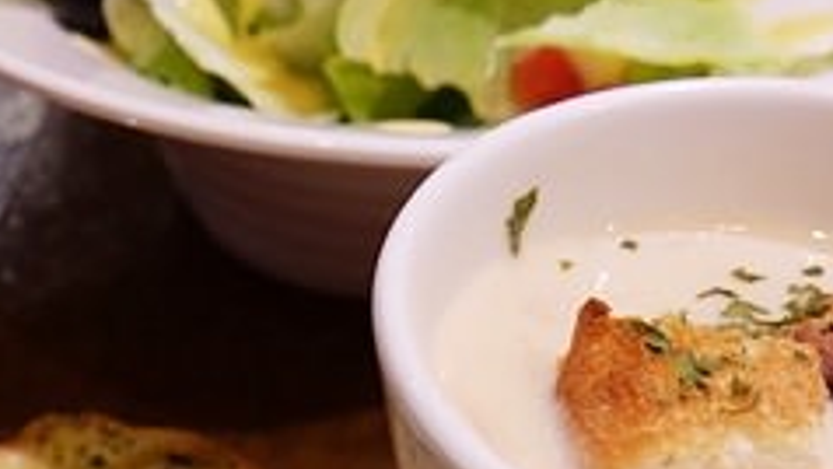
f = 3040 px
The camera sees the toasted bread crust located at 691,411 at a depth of 33.4cm.
